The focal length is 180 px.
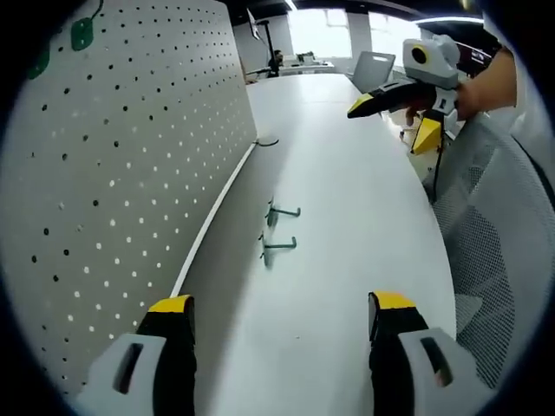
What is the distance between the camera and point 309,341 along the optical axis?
14.6cm

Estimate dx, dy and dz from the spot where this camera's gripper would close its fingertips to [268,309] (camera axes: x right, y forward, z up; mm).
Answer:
(-10, 51, -54)

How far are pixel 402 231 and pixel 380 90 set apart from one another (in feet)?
0.642

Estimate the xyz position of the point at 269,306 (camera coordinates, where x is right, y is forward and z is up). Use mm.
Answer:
(-11, 178, -101)

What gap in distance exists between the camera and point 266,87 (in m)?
1.051

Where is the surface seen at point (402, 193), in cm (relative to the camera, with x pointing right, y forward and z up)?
(20.0, 25.0, 3.0)

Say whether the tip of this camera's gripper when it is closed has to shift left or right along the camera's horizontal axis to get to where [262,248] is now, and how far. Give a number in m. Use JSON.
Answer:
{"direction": "left", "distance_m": 0.020}

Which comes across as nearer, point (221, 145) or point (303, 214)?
point (303, 214)

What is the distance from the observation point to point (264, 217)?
265 mm

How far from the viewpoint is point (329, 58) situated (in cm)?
357.5

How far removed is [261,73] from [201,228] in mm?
2011

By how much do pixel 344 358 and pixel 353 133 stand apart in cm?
44.9

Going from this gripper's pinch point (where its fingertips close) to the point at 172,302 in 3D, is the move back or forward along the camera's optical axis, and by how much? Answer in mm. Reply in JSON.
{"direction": "back", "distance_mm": 40}

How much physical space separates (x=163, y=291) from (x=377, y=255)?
263 mm

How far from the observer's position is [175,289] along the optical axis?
0.194 metres

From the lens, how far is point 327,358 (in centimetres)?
13.1

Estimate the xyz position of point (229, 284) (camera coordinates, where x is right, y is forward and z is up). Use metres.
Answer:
(-0.060, 0.201, -0.087)

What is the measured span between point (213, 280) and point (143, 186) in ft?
0.452

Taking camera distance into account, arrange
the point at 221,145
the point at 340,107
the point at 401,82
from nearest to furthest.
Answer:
the point at 401,82, the point at 221,145, the point at 340,107

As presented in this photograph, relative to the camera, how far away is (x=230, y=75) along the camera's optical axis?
0.270 m

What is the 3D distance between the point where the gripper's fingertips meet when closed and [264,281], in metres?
0.082

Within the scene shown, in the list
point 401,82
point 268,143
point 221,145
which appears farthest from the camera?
point 268,143

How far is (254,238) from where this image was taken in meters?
0.242

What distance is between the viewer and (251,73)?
4.911ft

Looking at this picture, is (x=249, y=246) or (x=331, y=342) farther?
(x=249, y=246)

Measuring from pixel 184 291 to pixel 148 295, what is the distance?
0.055 m

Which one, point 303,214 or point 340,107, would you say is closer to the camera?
point 303,214
